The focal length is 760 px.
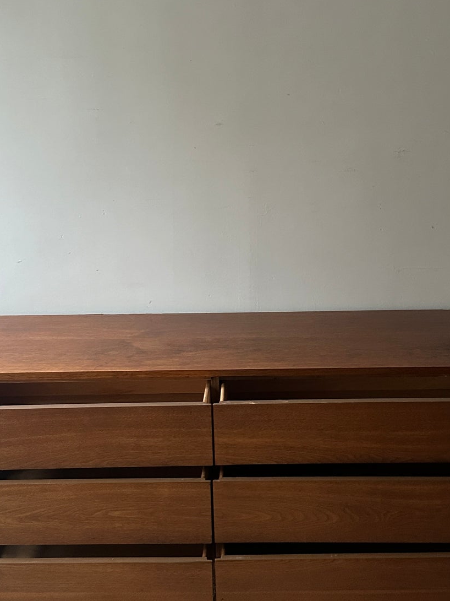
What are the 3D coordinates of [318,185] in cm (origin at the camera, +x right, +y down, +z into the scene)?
(22, -28, 183)

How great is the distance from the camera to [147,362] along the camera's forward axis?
1.59m

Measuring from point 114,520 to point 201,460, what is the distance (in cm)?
22

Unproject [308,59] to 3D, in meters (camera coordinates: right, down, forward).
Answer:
(0.19, -0.56, 1.76)

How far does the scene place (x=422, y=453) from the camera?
5.06 feet

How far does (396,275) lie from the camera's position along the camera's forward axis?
1.88m

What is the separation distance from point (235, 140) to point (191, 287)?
0.38m

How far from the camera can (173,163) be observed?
1828 millimetres

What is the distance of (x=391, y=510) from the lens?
5.10 ft

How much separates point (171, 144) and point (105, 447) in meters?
0.72

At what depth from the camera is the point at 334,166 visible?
5.97 feet

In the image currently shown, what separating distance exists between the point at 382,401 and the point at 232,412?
0.30 m

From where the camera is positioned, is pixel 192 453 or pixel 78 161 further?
pixel 78 161

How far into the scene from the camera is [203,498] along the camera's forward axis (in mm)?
1558

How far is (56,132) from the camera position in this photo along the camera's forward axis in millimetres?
1824

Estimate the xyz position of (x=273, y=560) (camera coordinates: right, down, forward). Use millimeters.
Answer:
(101, 535, 1570)

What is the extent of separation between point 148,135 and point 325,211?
1.51ft

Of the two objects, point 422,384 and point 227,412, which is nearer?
point 227,412

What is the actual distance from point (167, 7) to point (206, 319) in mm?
727

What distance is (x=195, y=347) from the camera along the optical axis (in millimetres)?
1672
